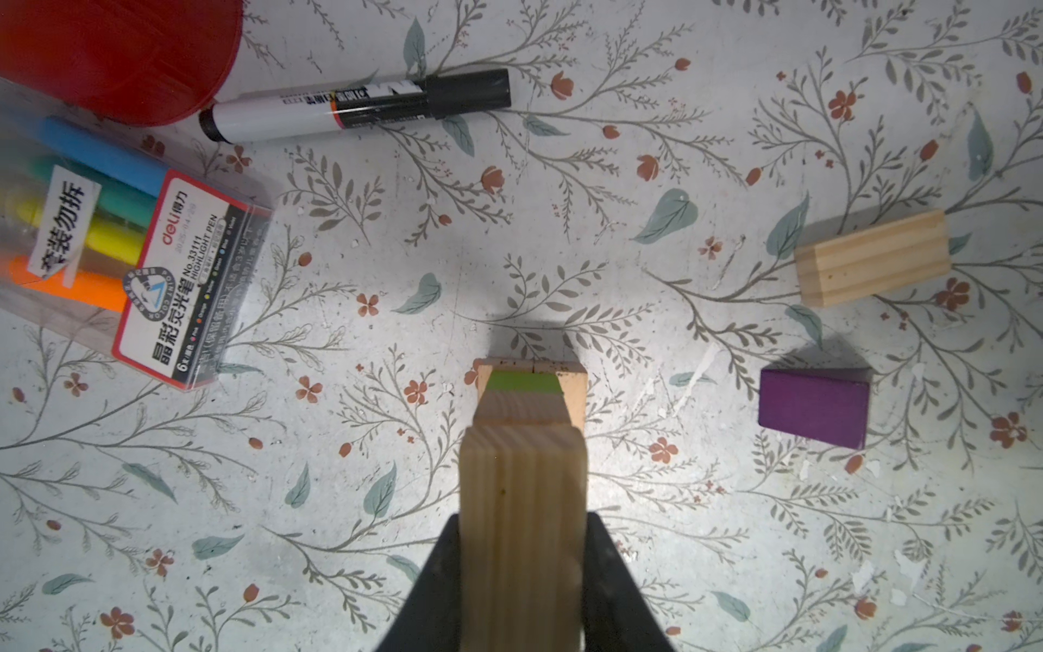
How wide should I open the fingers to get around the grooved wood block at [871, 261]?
2.9cm
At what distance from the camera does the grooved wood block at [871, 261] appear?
17.2cm
